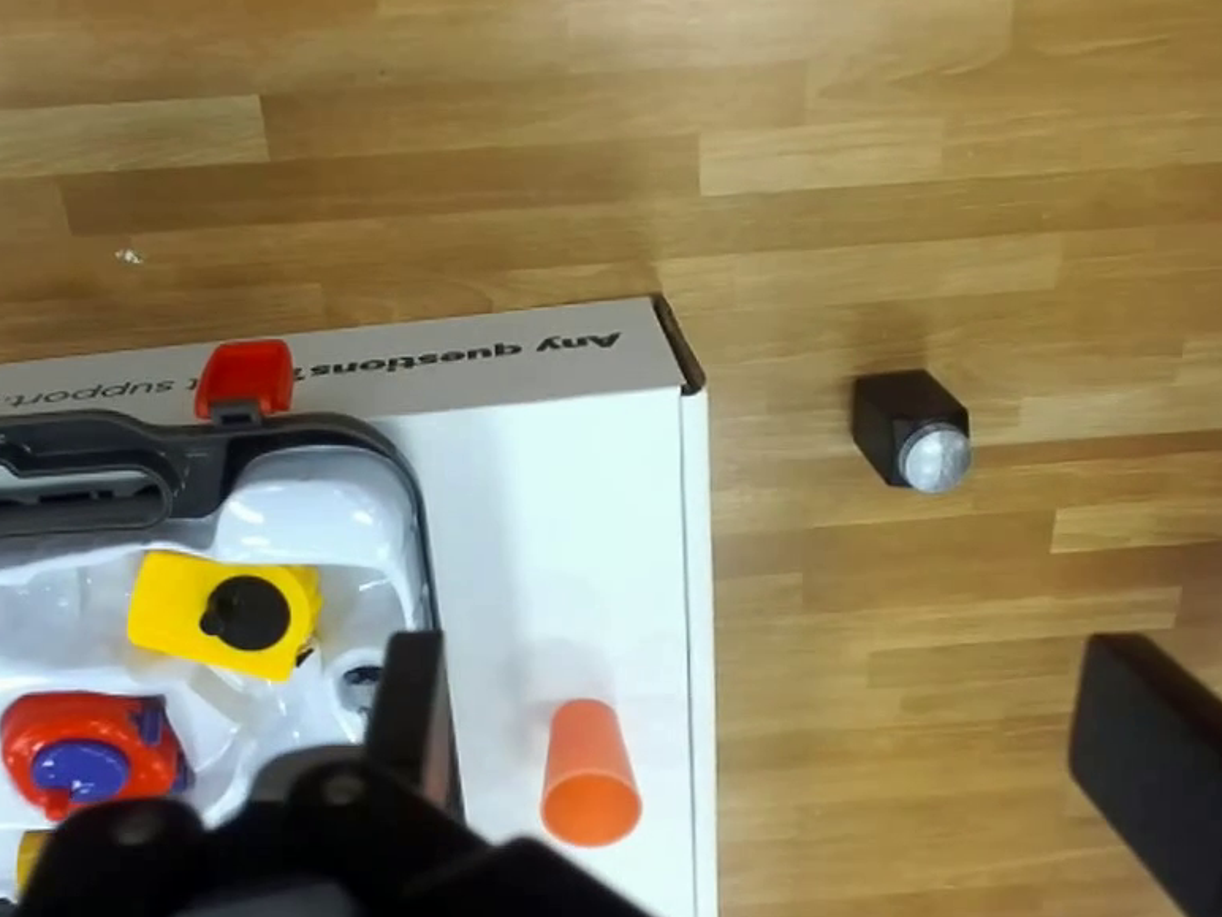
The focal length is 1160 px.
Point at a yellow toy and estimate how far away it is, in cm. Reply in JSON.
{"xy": [214, 613], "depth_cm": 40.3}
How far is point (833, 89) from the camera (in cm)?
48.5
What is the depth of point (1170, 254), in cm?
52.9
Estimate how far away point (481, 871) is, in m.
0.095
